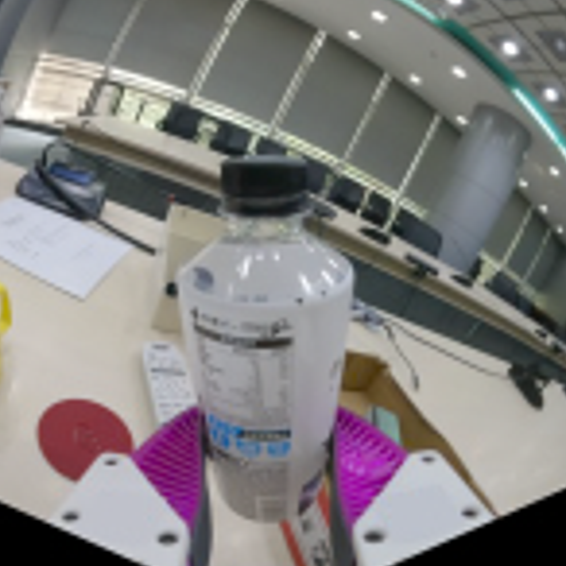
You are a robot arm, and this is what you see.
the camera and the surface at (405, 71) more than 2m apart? yep
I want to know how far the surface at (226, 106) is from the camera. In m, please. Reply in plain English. Measured from the camera, the surface at (226, 106) is 4.526m away.
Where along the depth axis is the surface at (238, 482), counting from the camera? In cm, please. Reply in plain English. From the viewpoint of this photo, the surface at (238, 482) is 11.5cm away.
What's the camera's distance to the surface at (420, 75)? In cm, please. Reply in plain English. The surface at (420, 75) sits 403.9cm from the camera.
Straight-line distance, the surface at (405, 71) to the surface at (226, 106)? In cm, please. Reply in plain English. Straight-line distance, the surface at (405, 71) to the surface at (226, 106): 282.4cm.
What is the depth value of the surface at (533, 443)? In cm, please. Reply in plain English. The distance between the lens and the surface at (533, 443) is 59.6cm.
